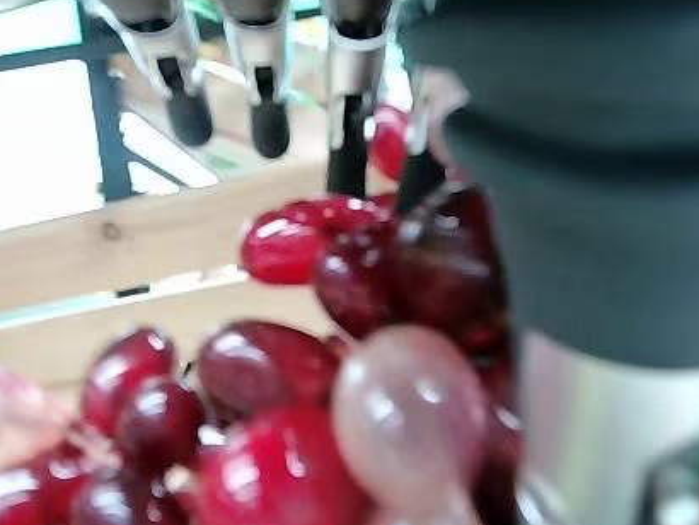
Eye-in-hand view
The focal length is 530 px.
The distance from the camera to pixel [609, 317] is 65 millimeters.
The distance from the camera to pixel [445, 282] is 115 millimeters.
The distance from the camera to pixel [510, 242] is 71 millimeters.
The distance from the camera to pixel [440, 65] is 64 millimeters.
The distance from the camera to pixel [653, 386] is 67 millimeters.
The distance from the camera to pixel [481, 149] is 65 millimeters.
